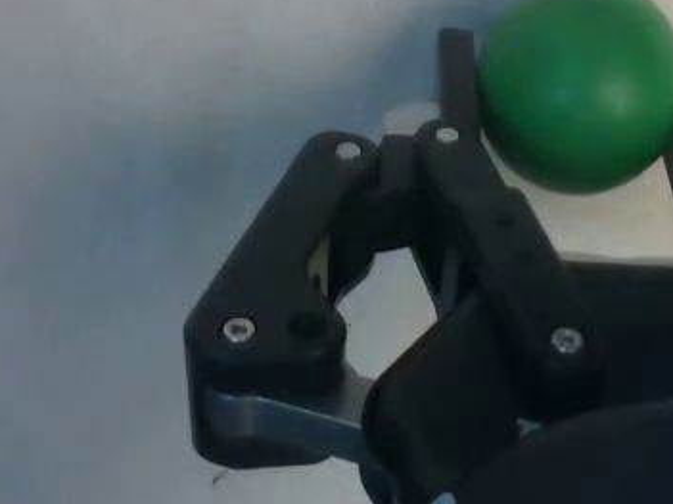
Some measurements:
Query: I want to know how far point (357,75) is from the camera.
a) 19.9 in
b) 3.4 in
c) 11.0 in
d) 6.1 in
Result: c
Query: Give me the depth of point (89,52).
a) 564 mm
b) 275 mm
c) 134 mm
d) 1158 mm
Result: b
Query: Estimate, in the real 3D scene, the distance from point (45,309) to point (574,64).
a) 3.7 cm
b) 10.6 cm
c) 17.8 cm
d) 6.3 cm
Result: c
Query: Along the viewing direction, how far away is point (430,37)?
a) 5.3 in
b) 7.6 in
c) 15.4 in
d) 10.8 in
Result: d
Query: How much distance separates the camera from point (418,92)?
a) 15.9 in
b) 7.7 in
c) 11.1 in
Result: c
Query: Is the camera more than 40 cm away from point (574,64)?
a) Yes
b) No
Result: b
